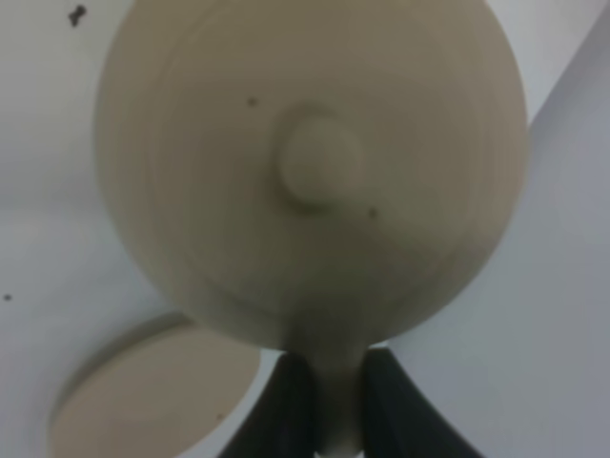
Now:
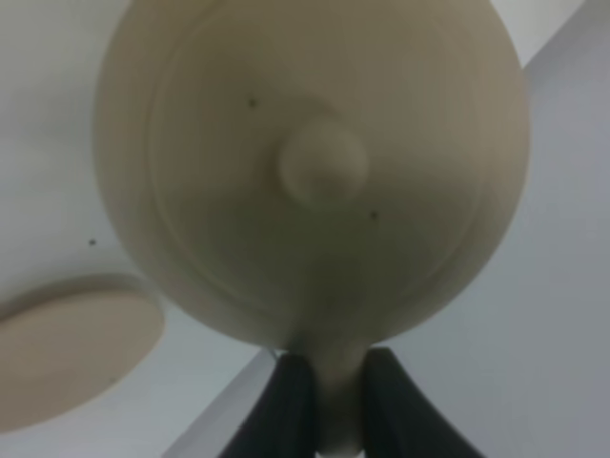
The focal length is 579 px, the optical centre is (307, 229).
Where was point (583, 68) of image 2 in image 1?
out of view
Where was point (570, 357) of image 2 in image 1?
out of view
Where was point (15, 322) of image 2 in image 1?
[119, 361]
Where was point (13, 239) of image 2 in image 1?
[104, 281]
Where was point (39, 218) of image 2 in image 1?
[123, 258]
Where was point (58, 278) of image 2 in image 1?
[151, 314]
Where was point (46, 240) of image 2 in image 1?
[133, 279]
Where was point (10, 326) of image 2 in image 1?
[115, 365]
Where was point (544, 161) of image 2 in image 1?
out of view
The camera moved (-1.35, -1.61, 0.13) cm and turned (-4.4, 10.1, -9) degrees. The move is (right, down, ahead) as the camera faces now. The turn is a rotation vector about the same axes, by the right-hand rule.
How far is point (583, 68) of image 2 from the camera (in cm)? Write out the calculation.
Match in image 1: out of view, so can't triangulate
Depth by eye ≈ 37.0 cm
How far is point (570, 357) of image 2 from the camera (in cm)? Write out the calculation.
Match in image 1: out of view, so can't triangulate
Depth by eye ≈ 38.7 cm
